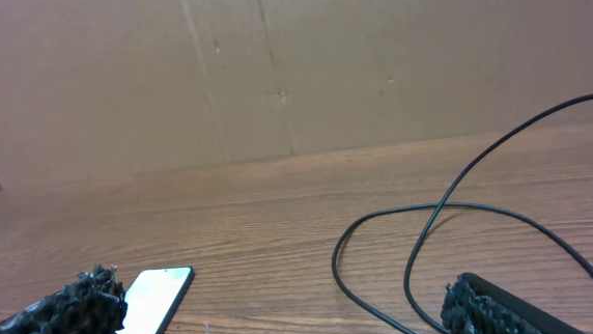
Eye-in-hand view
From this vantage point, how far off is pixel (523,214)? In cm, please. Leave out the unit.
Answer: 37.2
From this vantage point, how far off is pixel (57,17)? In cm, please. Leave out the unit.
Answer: 63.7
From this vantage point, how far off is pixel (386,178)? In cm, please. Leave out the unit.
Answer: 50.3
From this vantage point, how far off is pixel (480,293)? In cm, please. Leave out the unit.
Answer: 8.4
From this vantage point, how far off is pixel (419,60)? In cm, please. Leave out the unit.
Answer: 54.3
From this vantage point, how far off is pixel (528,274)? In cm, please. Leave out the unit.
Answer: 30.2
